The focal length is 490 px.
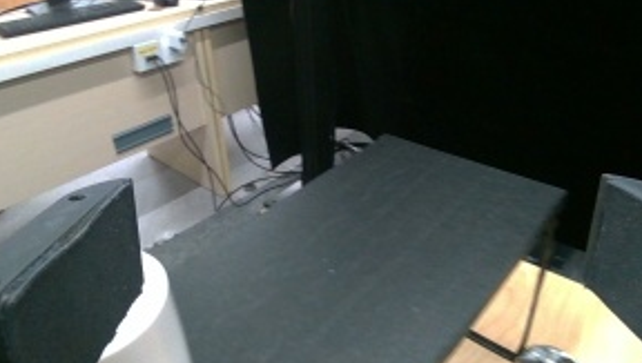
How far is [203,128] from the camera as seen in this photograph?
1852 millimetres

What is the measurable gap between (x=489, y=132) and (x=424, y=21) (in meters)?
0.364

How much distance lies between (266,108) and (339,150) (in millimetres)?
380

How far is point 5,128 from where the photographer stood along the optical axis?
4.289 ft

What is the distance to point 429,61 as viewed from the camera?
4.627 feet

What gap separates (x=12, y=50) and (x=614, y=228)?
150.7 centimetres

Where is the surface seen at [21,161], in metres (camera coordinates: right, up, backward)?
(-0.864, 0.058, -1.370)

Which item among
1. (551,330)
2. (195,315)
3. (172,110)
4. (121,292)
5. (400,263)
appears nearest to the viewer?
(121,292)

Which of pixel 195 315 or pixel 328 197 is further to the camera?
pixel 328 197

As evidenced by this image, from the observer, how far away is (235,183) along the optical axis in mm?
2104

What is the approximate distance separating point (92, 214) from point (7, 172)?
153.9 centimetres

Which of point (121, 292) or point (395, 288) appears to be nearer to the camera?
point (121, 292)

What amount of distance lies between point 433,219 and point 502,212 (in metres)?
0.059

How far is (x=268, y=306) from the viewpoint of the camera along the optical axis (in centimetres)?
32.9

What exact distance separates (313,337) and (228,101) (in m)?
1.651

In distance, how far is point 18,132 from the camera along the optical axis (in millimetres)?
1337

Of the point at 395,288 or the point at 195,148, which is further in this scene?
the point at 195,148

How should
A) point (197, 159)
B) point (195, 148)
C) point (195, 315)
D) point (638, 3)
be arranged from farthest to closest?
1. point (197, 159)
2. point (195, 148)
3. point (638, 3)
4. point (195, 315)

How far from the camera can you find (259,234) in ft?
1.302

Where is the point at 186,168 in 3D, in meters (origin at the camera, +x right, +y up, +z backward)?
(-0.605, 0.061, -2.160)

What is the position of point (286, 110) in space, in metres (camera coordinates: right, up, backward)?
(-0.124, 0.254, -1.717)

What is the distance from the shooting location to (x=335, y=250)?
0.376 m

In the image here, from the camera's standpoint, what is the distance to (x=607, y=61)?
1.075m
